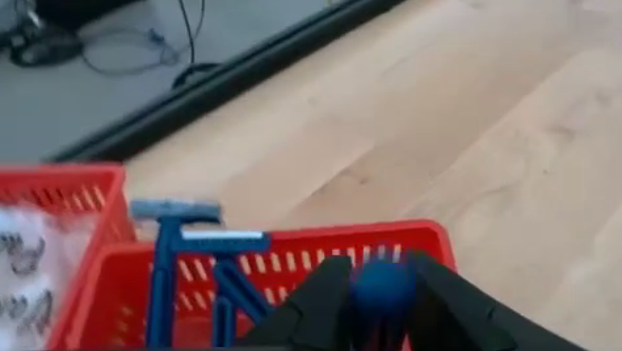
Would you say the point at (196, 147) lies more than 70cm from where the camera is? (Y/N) N.
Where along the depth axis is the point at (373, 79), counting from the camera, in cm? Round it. Approx. 34cm.
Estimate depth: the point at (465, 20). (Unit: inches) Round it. Approx. 15in.
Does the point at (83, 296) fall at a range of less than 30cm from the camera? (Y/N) Y.
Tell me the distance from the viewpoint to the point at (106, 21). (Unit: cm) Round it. Approx. 214cm.
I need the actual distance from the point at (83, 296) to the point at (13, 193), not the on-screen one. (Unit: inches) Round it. Approx. 4in.
